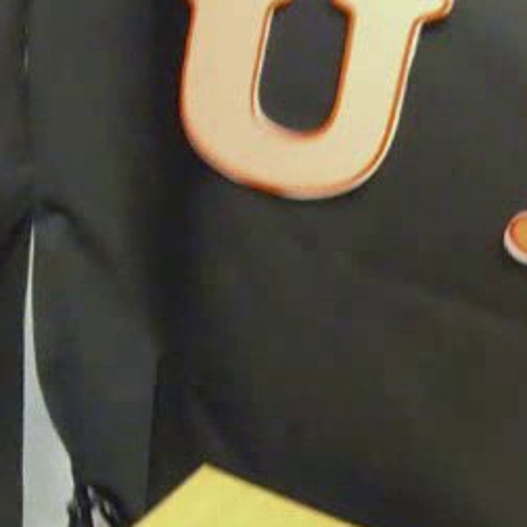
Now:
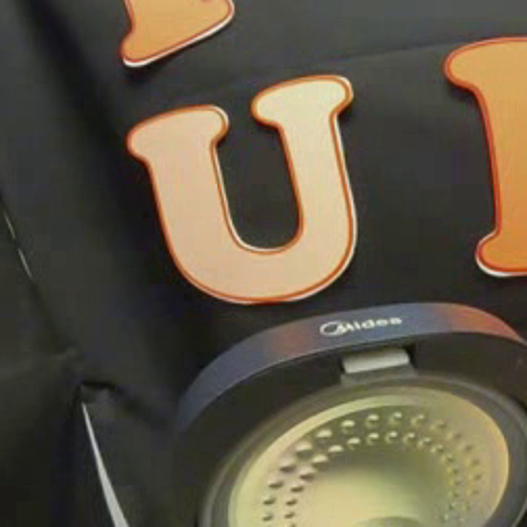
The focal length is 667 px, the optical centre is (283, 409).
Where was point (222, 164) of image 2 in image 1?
[274, 29]
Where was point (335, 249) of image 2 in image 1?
[357, 160]
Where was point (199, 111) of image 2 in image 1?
out of view
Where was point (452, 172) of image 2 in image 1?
[523, 130]
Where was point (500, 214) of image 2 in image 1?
out of view
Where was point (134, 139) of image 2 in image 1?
out of view
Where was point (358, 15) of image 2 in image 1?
out of view
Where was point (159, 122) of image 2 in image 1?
out of view
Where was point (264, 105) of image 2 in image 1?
out of view
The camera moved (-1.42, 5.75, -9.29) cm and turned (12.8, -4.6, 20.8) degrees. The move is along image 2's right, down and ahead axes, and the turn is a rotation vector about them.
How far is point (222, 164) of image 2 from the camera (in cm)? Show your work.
In image 1: (274, 29)
Lens distortion: too large to triangulate
Depth ≈ 80.9 cm
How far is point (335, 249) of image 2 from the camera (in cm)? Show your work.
In image 1: (357, 160)
Lens distortion: too large to triangulate
Depth ≈ 78.9 cm
